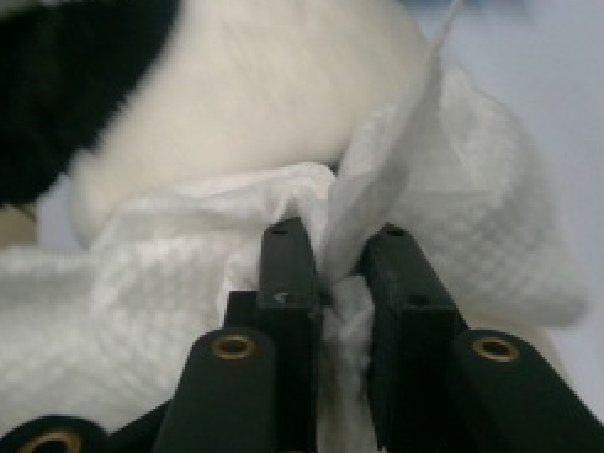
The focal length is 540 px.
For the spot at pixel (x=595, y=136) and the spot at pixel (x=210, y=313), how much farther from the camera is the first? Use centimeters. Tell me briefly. Close to 18.1 centimetres.
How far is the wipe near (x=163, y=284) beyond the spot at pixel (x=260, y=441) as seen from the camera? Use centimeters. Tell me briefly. Approximately 4.4 centimetres.
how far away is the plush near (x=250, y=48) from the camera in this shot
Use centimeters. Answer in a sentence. That's 14.7 centimetres.
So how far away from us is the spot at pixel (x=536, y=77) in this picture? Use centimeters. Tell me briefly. Maybe 29.9 centimetres.
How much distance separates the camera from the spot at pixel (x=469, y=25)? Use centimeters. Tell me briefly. 31.8 centimetres or so.
